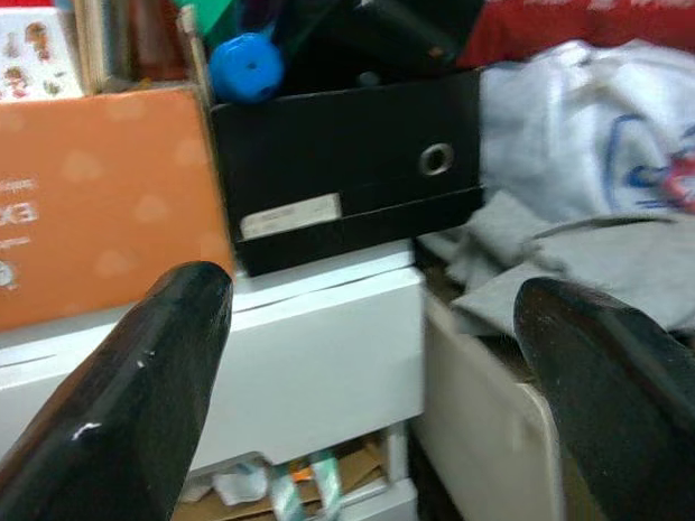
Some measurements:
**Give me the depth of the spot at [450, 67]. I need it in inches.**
Looks like 13 in.

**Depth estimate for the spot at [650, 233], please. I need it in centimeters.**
About 33 cm from the camera.

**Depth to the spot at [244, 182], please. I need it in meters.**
0.32 m from the camera.

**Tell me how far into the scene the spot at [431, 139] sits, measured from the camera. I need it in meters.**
I'd estimate 0.35 m.

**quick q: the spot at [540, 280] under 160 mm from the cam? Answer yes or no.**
Yes.

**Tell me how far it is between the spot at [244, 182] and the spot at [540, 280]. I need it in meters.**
They're about 0.25 m apart.

